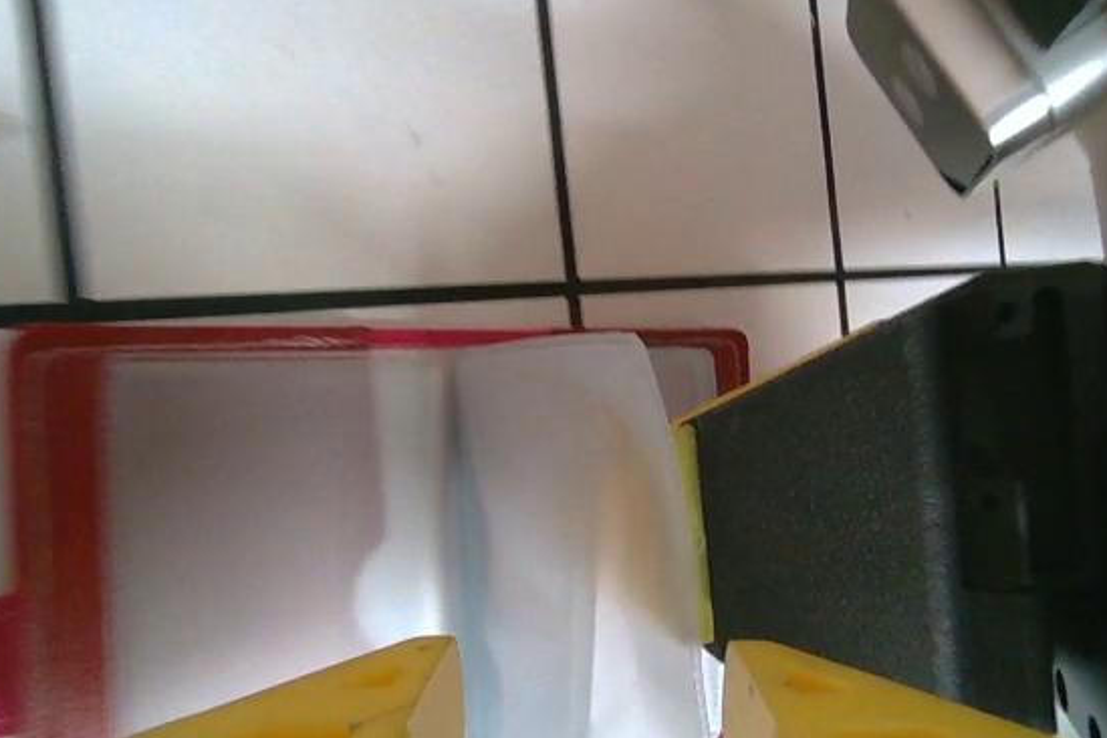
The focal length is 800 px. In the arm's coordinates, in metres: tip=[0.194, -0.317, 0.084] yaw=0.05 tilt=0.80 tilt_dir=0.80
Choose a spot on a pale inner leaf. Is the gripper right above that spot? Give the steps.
Pale inner leaf: pixel (567, 507)
Spot straight below the gripper: (359, 583)
Error right in the image: about 0.006 m
Error up in the image: about 0.019 m
Image right, in the arm's axes = (cos(yaw), sin(yaw)) = (cos(0.05), sin(0.05)) = (0.999, 0.050)
Image up, in the arm's axes = (-sin(yaw), cos(yaw)) = (-0.050, 0.999)
Move = error right * image right + error up * image up = 0.006 * (0.999, 0.050) + 0.019 * (-0.050, 0.999) = (0.005, 0.019) m
Target = tip + move = (0.194, -0.317) + (0.005, 0.019) = (0.199, -0.298) m
Distance to move = sqrt(0.005^2 + 0.019^2) = 0.01965 m
Lined up (within 0.02 m)? 0.01965 < 0.02, so yes
